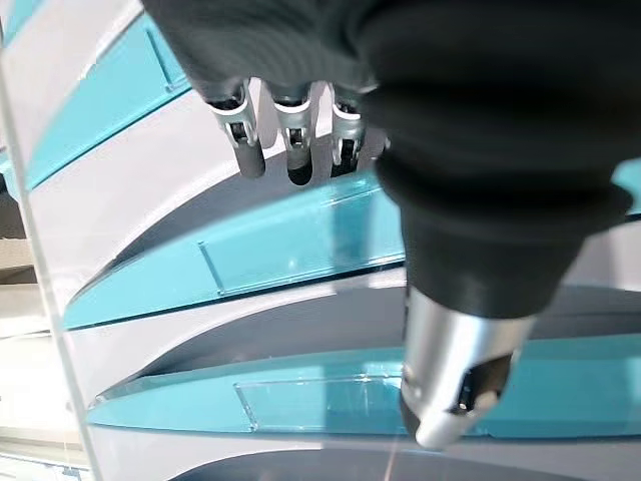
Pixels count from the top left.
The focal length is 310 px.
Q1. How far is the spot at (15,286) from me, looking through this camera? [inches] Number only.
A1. 34.7

